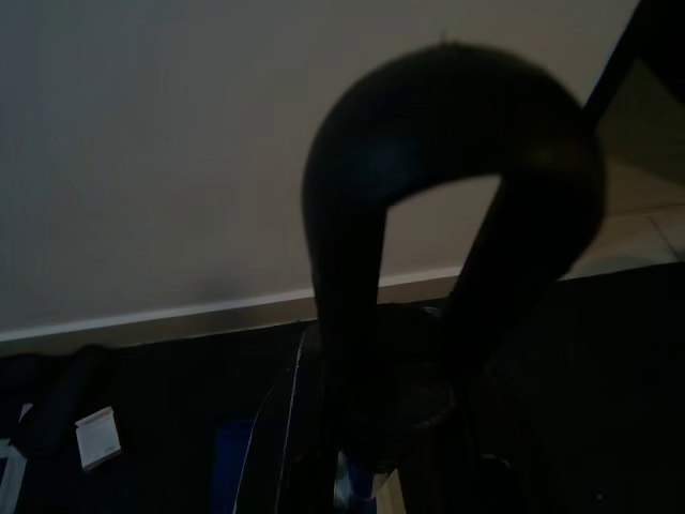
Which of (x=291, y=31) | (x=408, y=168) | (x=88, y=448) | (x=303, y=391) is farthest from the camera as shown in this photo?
(x=88, y=448)

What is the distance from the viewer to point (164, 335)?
81.0cm

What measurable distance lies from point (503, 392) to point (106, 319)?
32.94 inches

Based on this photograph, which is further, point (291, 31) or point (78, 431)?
point (78, 431)

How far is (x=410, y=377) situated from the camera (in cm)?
6.9

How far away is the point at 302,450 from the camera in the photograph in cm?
6.3

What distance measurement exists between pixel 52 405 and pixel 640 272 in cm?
113.7

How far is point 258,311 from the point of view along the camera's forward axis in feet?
2.584

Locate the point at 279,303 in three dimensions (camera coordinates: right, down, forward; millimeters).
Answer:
(-110, 93, 778)

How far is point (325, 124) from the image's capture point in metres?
0.046

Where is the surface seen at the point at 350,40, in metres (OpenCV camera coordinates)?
(0.009, -0.194, 0.392)

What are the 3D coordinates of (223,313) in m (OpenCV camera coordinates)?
(-0.212, 0.111, 0.778)

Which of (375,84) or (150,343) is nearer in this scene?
(375,84)

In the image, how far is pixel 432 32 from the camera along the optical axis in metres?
0.396

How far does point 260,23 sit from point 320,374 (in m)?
0.371

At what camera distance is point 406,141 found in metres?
0.038

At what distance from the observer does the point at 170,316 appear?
76.8cm

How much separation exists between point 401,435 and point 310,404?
0.015 m

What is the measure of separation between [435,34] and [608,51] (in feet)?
0.639

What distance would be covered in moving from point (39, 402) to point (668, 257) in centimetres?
123.3

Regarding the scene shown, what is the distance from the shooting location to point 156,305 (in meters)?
0.756

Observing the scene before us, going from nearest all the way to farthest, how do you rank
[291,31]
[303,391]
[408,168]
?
[408,168]
[303,391]
[291,31]

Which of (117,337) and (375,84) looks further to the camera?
(117,337)
